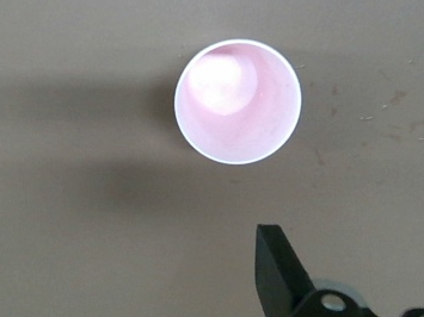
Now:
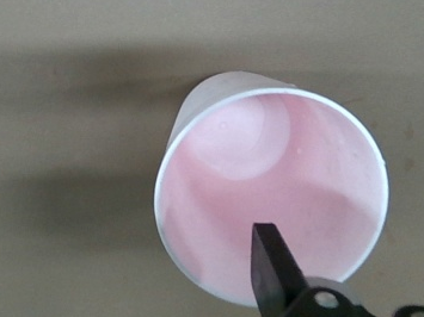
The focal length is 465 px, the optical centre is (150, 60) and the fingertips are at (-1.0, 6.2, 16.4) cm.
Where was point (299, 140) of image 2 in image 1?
[261, 87]
